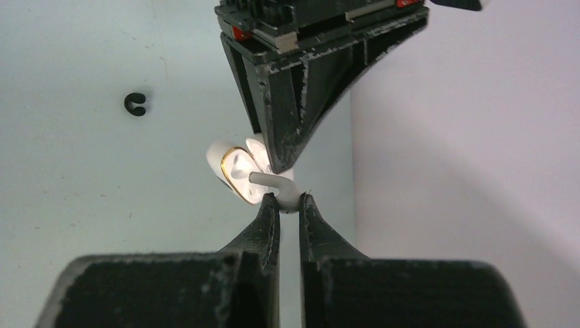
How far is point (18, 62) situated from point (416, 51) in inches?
22.07

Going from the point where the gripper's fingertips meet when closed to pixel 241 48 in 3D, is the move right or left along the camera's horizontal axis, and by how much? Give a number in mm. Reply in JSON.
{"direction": "left", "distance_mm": 24}

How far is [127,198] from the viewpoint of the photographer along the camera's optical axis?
34.5cm

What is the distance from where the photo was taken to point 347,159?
0.65 metres

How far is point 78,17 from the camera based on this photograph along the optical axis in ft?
0.98

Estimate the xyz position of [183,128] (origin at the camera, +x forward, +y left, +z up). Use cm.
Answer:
(38.6, 14.3, 4.9)

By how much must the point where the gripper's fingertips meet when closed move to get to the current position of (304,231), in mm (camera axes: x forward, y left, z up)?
(-55, -4, -4)

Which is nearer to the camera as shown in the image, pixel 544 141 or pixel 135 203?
pixel 135 203

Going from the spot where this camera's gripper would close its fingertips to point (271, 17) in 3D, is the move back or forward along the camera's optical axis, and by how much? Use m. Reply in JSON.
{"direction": "back", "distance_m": 0.032}

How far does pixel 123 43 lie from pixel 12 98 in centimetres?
11.8

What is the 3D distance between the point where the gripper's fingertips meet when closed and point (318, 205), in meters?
0.45

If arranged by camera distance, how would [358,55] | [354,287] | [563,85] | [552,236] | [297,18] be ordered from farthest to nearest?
[552,236] → [563,85] → [358,55] → [297,18] → [354,287]

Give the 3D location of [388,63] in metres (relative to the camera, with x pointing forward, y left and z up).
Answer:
(0.575, -0.189, 0.199)

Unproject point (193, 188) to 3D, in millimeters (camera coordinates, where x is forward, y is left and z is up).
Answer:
(401, 136, -32)

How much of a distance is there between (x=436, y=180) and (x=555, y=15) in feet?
0.96

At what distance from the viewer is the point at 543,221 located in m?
0.45

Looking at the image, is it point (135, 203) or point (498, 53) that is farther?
point (498, 53)

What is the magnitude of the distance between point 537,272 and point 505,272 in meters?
0.04

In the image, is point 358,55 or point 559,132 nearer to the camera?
point 358,55

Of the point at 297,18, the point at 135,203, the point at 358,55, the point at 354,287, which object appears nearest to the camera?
the point at 354,287

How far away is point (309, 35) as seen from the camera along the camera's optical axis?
0.13m

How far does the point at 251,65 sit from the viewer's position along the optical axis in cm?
13.6

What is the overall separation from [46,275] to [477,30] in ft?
2.15

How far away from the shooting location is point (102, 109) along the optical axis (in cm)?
32.0

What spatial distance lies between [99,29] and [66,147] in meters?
0.13

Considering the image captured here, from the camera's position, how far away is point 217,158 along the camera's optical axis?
204 mm

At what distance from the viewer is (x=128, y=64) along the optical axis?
33.4cm
